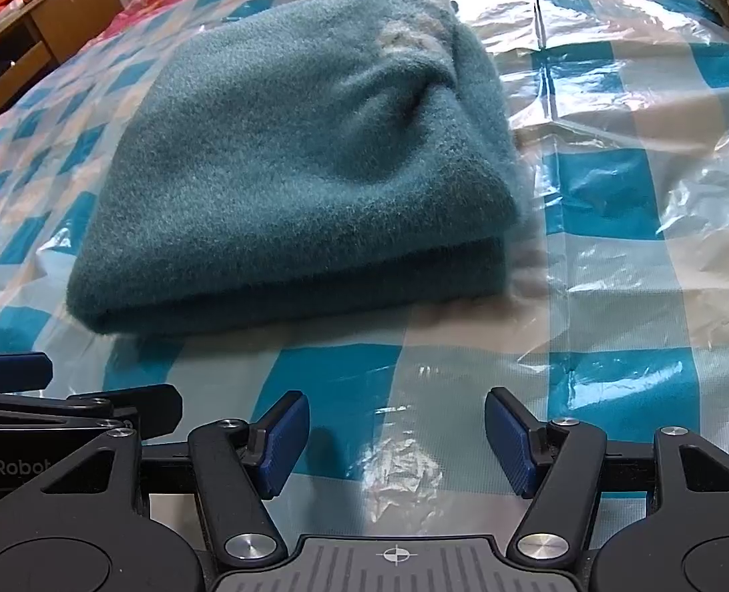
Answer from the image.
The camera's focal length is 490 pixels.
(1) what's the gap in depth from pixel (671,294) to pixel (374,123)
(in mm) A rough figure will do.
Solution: Along the depth axis, pixel (374,123) lies beyond pixel (671,294) by 30 mm.
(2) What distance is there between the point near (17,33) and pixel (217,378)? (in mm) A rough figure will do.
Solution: The direct distance between the point near (17,33) and pixel (217,378) works out to 1526 mm.
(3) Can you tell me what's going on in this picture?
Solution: A robot gripper is open in front of a folded, fuzzy teal cloth lying on a shiny blue and white checkered covering.
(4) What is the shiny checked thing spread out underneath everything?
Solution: It looks like a plastic tablecloth or sheet.
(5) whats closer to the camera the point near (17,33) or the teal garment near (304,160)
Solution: Measured from the camera, the closer of the point near (17,33) and the teal garment near (304,160) is the teal garment.
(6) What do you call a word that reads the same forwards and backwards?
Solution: A palindrome
